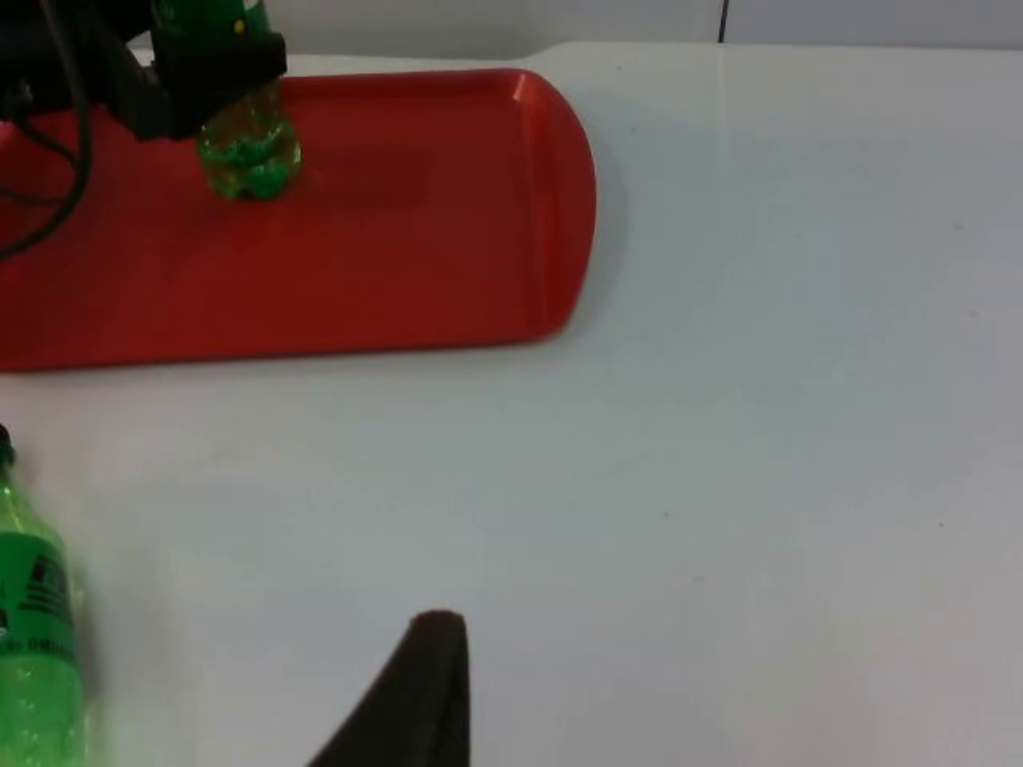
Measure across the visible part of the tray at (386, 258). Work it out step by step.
Actual span ~ 32.9 cm
Edges: (58, 230), (597, 199)
Span in the image = sqrt((597 - 58)**2 + (230 - 199)**2) = 540 px
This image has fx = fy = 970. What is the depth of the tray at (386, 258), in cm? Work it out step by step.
Depth = focal length * actual span / span in the image = 970 * 32.9 / 540 = 59.1 cm
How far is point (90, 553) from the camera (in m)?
0.456
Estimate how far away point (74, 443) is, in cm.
49.8
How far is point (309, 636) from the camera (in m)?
0.425
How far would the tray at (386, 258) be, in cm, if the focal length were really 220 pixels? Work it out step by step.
Depth = focal length * actual span / span in the image = 220 * 32.9 / 540 = 13.4 cm
